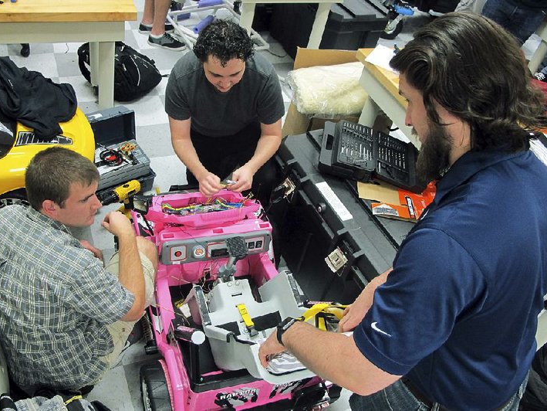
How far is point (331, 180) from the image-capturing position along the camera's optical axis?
2201mm

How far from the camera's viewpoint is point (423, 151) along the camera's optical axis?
1000 millimetres

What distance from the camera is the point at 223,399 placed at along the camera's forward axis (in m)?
1.65

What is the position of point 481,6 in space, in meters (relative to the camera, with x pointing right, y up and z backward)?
(1.90, 1.82, -4.60)

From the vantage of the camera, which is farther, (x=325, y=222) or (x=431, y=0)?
(x=431, y=0)

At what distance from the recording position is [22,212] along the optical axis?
1436mm

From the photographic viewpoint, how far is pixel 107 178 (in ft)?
7.97

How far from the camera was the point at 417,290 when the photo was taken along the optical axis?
0.85 meters

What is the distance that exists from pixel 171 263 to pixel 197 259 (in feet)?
0.32

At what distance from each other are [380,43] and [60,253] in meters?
3.90

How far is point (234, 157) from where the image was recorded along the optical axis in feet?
7.93

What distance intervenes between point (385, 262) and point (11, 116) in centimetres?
175

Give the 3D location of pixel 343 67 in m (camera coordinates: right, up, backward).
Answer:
(0.42, 0.82, -2.99)

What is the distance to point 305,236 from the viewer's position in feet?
7.33

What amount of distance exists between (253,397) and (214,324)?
0.29 meters

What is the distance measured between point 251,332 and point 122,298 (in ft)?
1.38

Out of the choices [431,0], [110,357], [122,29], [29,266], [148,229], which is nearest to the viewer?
[29,266]

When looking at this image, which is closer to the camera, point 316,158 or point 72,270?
point 72,270

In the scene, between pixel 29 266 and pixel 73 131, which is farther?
pixel 73 131

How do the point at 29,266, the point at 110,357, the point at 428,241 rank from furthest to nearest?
the point at 110,357 > the point at 29,266 > the point at 428,241

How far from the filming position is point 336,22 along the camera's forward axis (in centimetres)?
368

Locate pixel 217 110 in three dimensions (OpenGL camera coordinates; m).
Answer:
(-0.25, 0.42, -2.19)

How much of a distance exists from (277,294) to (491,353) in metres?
0.85
